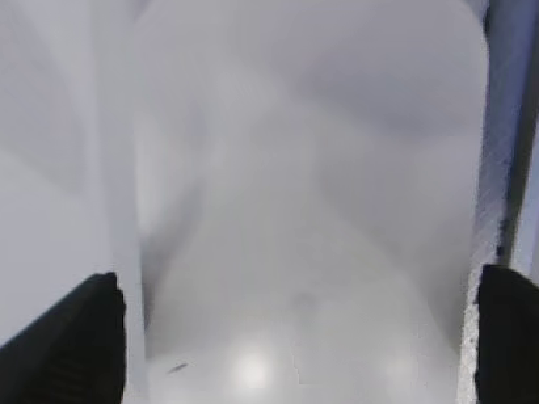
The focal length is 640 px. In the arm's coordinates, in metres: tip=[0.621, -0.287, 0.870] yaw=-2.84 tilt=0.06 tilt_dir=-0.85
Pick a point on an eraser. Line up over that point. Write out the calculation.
Eraser: at (304, 213)
Spot straight below the gripper: (298, 286)
Gap right in the picture ≈ 0.002 m
Gap up in the picture ≈ 0.015 m
Picture right, in the arm's axes = (cos(yaw), sin(yaw)) = (cos(-2.84), sin(-2.84)) = (-0.955, -0.297)
Picture up, in the arm's axes = (-sin(yaw), cos(yaw)) = (0.297, -0.955)
Move = gap right × picture right + gap up × picture up = 0.002 × (-0.955, -0.297) + 0.015 × (0.297, -0.955) = (0.003, -0.015) m
Goal = tip + move = (0.621, -0.287) + (0.003, -0.015) = (0.624, -0.302) m
Distance to move = √(0.003² + (-0.015)²) = 0.015 m
Lined up already (within 0.02 m)? 0.015 < 0.02, so yes
